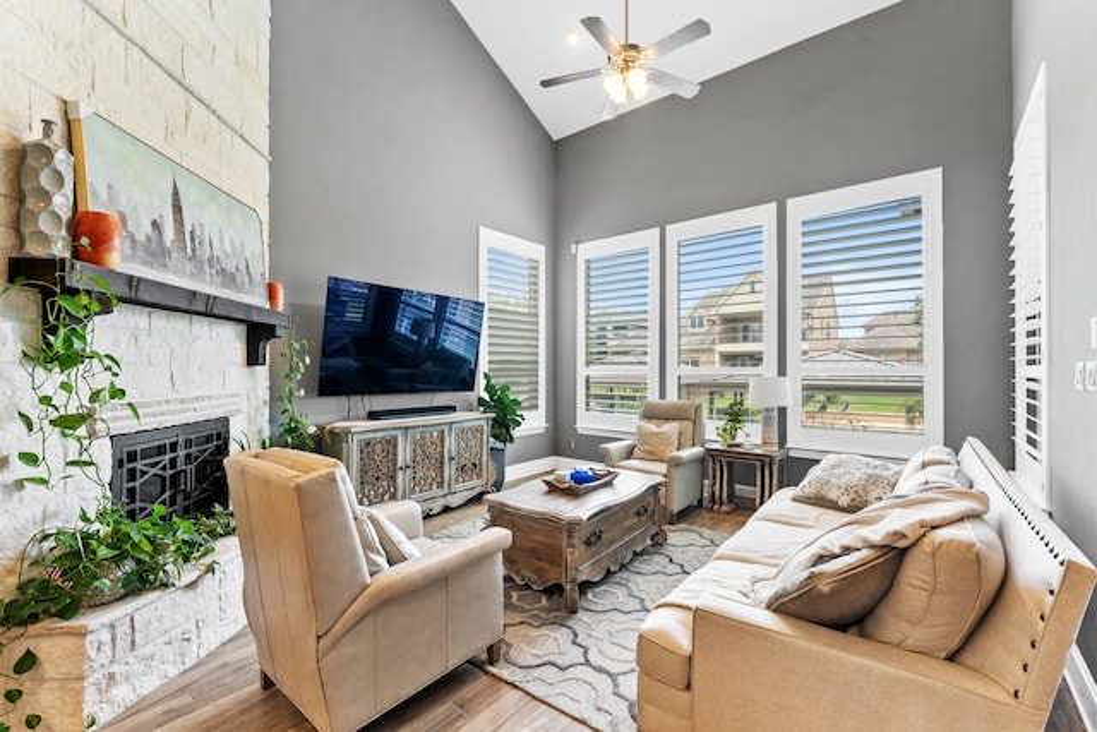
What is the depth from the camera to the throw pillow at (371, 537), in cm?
167.5
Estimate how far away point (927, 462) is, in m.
2.384
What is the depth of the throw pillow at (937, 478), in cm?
185.2
